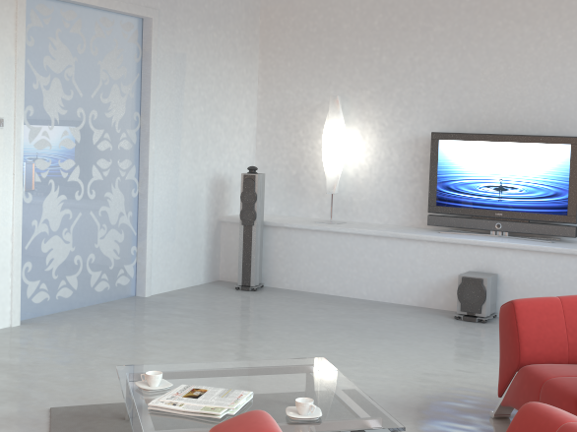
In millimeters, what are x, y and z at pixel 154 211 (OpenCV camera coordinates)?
(-1205, -46, 7900)

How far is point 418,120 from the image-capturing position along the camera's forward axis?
8.34m

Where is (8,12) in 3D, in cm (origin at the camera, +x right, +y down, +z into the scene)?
(-201, -146, 629)

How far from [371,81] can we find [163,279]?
278 cm

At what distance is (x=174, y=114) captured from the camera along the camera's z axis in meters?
8.04

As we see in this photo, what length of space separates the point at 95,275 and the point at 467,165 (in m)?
3.42

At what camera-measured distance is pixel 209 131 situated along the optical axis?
853 cm

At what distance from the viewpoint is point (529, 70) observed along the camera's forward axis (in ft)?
25.5

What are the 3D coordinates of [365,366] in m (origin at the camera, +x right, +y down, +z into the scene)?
(0.51, 0.98, 5.71)

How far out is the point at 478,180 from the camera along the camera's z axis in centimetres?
783

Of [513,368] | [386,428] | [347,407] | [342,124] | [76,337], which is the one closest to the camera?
[386,428]

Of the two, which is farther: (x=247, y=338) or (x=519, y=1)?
(x=519, y=1)

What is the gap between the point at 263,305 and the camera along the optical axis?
7648mm

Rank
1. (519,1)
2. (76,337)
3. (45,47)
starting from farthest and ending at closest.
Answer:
(519,1)
(45,47)
(76,337)

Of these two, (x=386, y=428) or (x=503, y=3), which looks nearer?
(x=386, y=428)

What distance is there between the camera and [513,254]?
24.1 ft

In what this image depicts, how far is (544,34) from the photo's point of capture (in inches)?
302

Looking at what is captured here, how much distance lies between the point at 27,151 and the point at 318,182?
10.6 ft

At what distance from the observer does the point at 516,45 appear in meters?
7.82

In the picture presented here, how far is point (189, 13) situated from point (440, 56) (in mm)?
2394

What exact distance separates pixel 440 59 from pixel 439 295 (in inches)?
88.3

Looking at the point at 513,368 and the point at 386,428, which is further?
the point at 513,368

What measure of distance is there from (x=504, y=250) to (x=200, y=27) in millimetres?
3510
